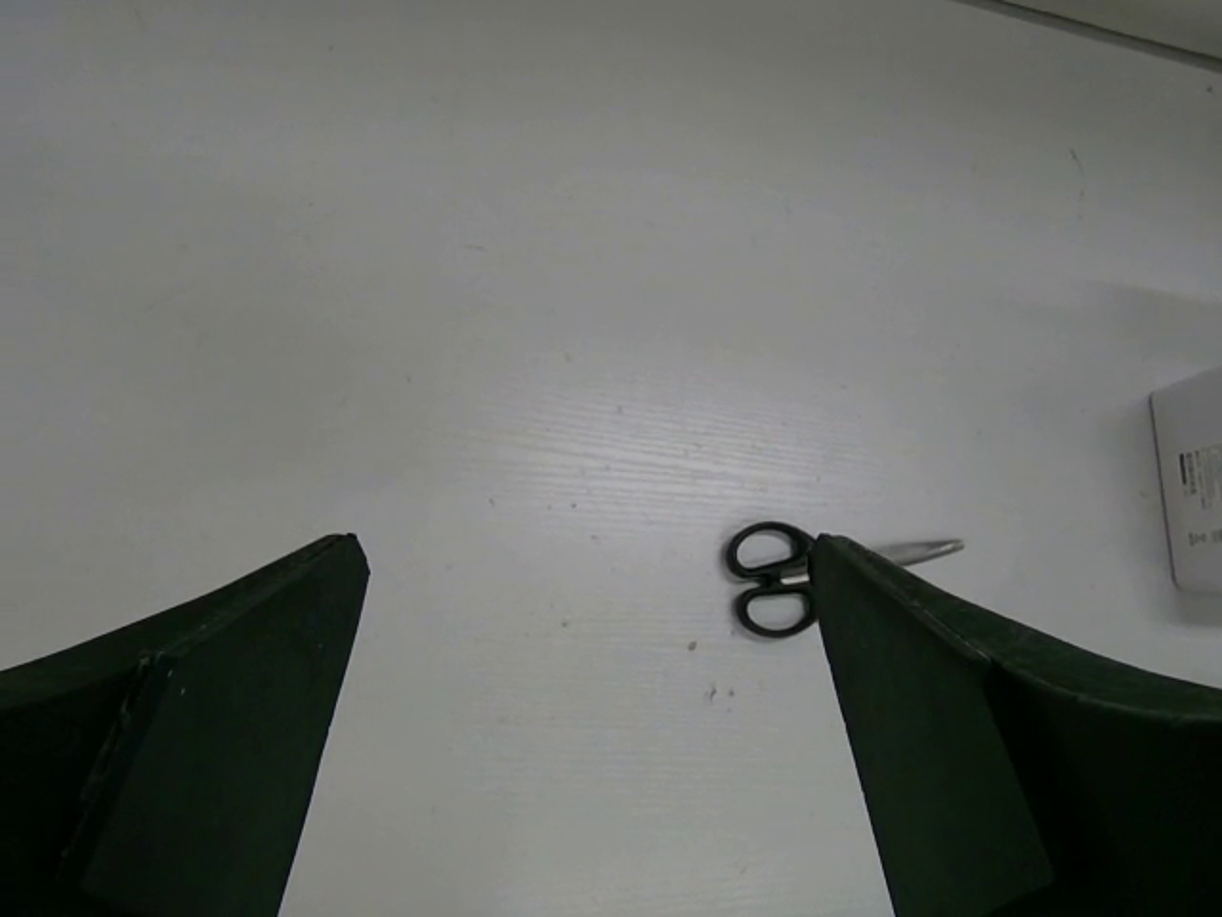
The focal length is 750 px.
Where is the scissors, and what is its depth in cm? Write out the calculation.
Location: (791, 574)
Edges: (769, 522), (772, 636)
Size in the image = √((772 − 769)² + (636 − 522)²) = 114 px
Real size ≈ 6.4 cm
Distance from the camera = focal length × real size ÷ size in the image = 750 × 6.4 ÷ 114 = 42.1 cm
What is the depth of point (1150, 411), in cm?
52.0
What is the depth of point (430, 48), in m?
0.45
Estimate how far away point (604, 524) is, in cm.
40.6
